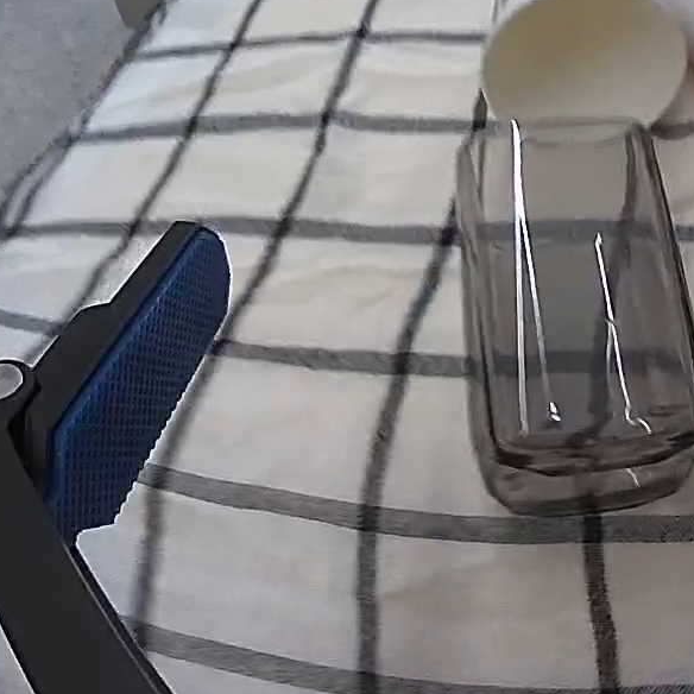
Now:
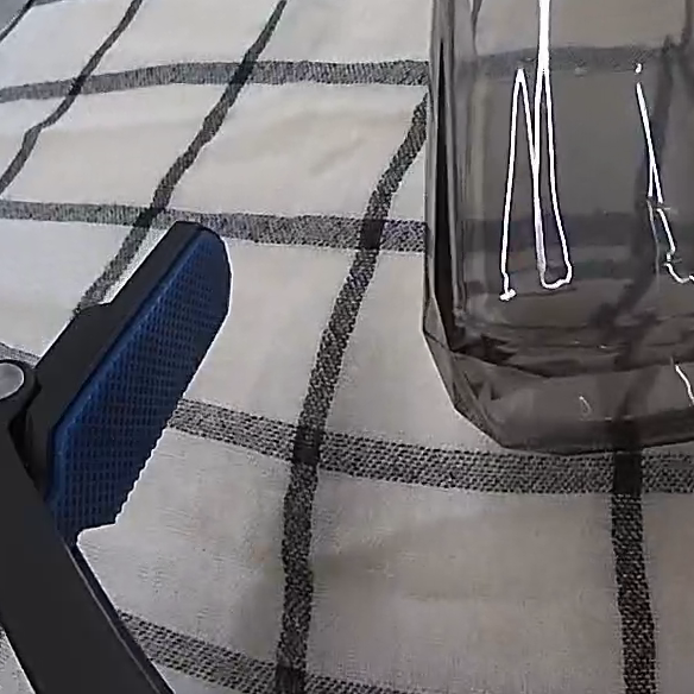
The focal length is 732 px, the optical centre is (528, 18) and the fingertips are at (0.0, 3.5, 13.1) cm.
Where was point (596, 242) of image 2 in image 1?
[569, 370]
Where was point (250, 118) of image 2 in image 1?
[295, 268]
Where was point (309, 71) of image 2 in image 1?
[339, 230]
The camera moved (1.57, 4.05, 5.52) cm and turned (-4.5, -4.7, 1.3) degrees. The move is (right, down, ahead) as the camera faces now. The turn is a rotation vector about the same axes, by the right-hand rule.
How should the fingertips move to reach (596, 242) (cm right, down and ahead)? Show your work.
Match in image 1: (569, 370)
Lens distortion: too large to triangulate
Estimated depth ≈ 8.8 cm
Right of the camera = (x - centre x) · depth / focal length = (596 - 528) · 8.8 / 732 = 0.8 cm
Down from the camera = (y - centre y) · depth / focal length = (242 - 18) · 8.8 / 732 = 2.7 cm
From the fingertips = (right, down, depth) - fingertips = (0.8, 2.7, 8.8) - (0.0, 3.5, 13.1) = (0.8, -0.8, -4.3) cm
Between the fingers? maybe
